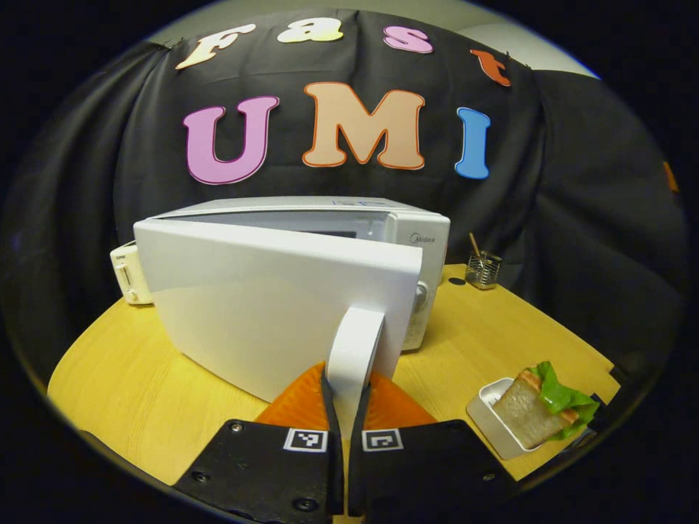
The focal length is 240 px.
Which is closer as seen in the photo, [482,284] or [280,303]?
[280,303]

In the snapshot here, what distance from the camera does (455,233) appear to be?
74.0 cm

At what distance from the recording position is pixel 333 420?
0.08 m

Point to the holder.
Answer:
(483,268)

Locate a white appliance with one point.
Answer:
(128, 275)

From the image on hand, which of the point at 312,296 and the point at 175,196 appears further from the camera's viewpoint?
the point at 175,196

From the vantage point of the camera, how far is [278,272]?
0.14m

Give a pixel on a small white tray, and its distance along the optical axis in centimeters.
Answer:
[492, 418], 16.6 centimeters

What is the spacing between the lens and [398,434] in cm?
6.2

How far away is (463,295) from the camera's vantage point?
0.56 meters

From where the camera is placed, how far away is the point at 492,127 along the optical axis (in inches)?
23.09

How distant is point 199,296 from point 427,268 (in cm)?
26.1

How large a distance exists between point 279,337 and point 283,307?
3.3cm

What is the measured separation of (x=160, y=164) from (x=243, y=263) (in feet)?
2.33

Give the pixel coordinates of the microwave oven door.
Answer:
(270,306)

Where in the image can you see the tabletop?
[117, 378]

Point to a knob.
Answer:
[420,295]

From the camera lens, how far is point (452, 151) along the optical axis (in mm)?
617

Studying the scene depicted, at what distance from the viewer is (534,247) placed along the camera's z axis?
76.6 centimetres

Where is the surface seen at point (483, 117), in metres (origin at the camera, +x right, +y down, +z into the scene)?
(0.477, -0.584, 0.566)

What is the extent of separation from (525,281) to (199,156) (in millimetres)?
1347

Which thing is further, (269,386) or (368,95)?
(368,95)

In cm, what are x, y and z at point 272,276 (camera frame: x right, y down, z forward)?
(-4.8, 1.0, 13.9)
